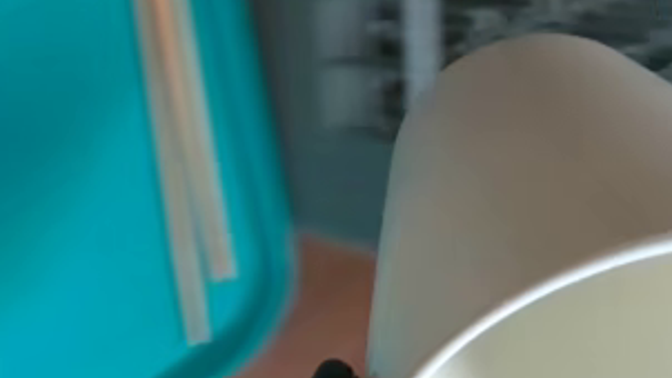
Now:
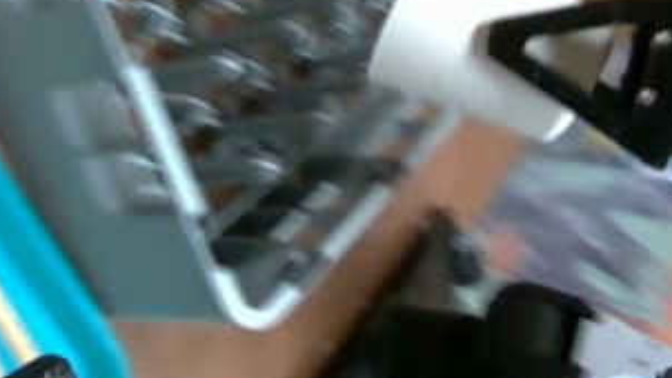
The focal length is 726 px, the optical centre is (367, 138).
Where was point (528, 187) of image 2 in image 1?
hidden
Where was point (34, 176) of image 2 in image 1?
[272, 72]
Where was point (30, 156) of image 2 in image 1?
[275, 52]
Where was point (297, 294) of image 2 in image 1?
hidden
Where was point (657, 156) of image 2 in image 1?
moved
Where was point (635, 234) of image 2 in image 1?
out of view
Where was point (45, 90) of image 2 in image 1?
out of view
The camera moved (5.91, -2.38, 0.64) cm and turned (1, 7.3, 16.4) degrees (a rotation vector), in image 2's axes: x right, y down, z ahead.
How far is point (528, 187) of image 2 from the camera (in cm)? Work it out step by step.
In image 1: hidden, so can't triangulate
Depth ≈ 110.2 cm
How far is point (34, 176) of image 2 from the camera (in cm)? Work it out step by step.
In image 1: (272, 72)
Lens distortion: small
With the camera's turn undone = (272, 72) rotated by (-1, -7.3, -16.4) degrees = (164, 127)
Parallax in x = 164 − 34 = 130 px
Pixels from centre = 164 − 367 = -203 px
Depth = (focal length × move right − pixels from centre × move ahead) / parallax = (726 × 5.91 − (-203) × 0.64) / 130 = (4290.66 − (-129.92)) / 130 = 4420.58 / 130 = 34.0 cm
